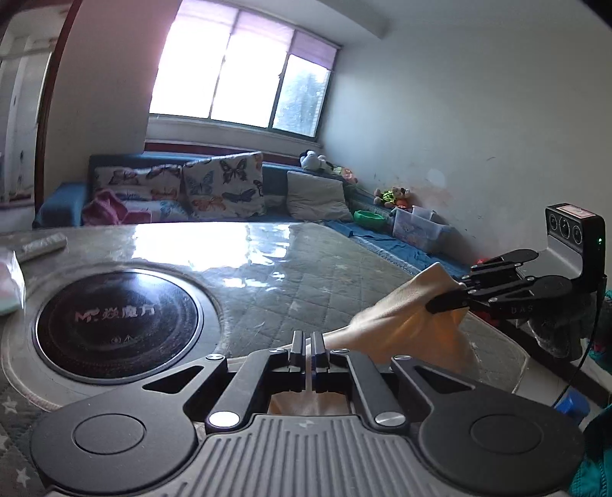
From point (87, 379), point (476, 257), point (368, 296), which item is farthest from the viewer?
point (476, 257)

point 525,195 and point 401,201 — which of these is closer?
point 525,195

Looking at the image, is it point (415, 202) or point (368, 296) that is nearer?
point (368, 296)

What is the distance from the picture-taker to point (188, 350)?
25.9 cm

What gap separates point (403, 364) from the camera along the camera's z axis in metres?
0.09

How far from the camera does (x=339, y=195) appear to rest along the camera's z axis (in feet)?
7.80

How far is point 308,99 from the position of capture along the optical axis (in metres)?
2.77

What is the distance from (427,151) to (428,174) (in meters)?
0.20

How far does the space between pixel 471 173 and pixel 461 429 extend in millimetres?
2296

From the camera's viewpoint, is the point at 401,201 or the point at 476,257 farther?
the point at 401,201

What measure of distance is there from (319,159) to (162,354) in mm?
2394

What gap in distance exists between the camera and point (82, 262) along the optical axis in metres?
0.33

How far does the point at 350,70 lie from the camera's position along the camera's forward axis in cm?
251.4

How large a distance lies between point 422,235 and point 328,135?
5.451 feet

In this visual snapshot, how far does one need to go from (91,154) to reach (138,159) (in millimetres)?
342

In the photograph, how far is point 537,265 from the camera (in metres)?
0.24

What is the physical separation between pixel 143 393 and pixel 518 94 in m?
2.49

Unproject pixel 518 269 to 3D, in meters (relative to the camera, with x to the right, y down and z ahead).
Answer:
(0.228, 0.000, 0.245)

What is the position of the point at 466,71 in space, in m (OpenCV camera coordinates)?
(1.310, -1.634, 1.631)

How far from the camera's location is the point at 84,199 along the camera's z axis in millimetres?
1100

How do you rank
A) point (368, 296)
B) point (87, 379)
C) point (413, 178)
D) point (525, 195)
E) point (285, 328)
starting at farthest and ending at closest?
point (413, 178)
point (525, 195)
point (368, 296)
point (285, 328)
point (87, 379)

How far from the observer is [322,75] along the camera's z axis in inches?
105.76

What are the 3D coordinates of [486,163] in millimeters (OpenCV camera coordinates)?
(1349, -801, 1716)
